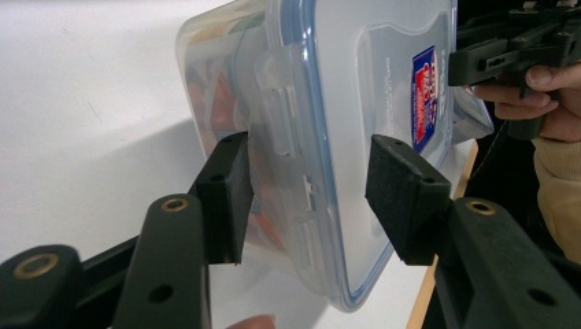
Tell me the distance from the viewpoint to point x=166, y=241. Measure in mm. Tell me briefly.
It's 62 mm away.

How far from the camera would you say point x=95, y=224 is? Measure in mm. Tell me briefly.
It's 123 mm away.

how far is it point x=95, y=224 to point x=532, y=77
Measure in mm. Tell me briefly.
Around 278 mm, point to point.

